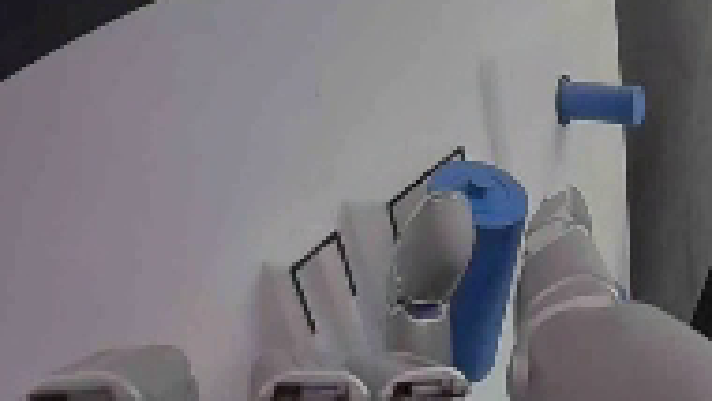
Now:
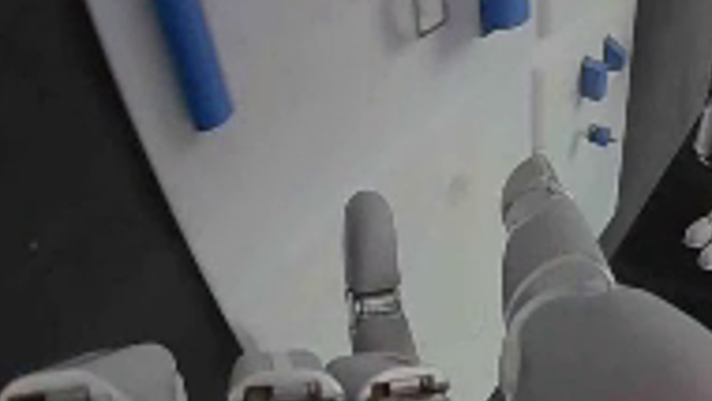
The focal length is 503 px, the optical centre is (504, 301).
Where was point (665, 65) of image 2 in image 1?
[665, 252]
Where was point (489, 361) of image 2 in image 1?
out of view
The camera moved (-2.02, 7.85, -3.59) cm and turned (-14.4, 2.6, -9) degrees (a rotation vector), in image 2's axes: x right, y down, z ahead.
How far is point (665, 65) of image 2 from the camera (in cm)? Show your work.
Same point in image 1: (665, 252)
Lens distortion: too large to triangulate
Depth ≈ 54.5 cm
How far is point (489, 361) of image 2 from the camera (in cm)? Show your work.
Same point in image 1: out of view, so can't triangulate
Depth ≈ 39.0 cm
